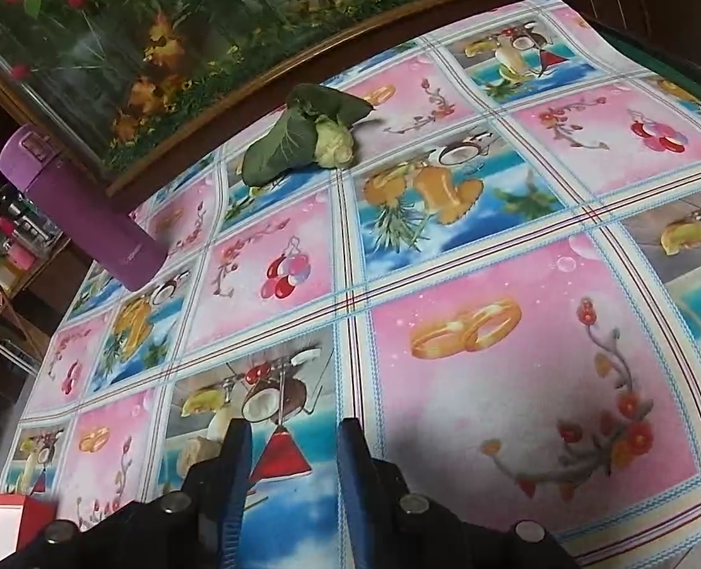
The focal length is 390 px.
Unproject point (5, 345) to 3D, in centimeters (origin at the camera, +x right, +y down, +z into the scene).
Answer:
(-201.7, 29.5, 159.7)

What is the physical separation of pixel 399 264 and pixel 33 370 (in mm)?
2517

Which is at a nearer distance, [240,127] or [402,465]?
[402,465]

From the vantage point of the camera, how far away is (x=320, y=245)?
10.49 inches

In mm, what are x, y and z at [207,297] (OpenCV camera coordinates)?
(-114, 9, 295)

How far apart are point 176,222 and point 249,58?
34.79 inches

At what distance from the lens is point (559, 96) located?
0.263 meters

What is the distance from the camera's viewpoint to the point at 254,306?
255 mm

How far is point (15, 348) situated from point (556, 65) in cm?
256.8

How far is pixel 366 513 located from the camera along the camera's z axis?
0.236 ft

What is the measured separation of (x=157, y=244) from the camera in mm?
394

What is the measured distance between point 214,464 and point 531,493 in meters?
0.107

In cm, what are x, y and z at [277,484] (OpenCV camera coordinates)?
(-3.1, 9.1, 15.7)

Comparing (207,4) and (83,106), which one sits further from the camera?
(83,106)

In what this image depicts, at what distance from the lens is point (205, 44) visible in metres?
0.988

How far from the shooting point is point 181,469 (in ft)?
0.614

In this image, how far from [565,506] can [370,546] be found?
84mm

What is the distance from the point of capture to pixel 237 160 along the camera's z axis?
16.97 inches

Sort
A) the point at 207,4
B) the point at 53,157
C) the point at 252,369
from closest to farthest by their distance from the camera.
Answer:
the point at 252,369
the point at 53,157
the point at 207,4

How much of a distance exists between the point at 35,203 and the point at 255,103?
35.80 inches

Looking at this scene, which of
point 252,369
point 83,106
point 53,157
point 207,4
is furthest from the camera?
point 83,106

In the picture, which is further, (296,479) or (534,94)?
(534,94)

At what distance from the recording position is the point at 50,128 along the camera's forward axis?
1.023 meters
